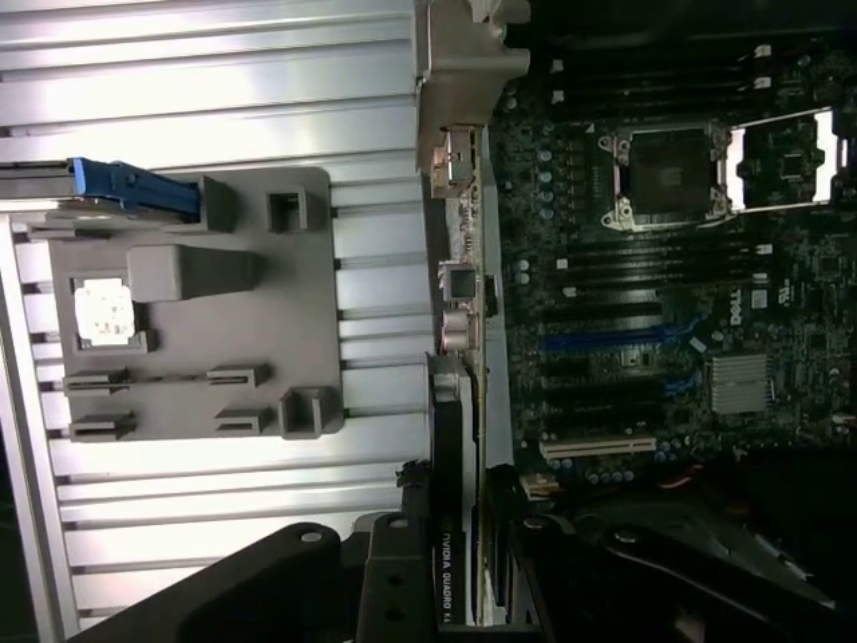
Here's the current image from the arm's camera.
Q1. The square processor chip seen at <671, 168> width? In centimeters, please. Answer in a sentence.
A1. The square processor chip seen at <671, 168> measures 6.1 centimeters across.

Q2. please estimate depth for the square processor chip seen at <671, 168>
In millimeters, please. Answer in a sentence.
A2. The depth of the square processor chip seen at <671, 168> is 383 millimeters.

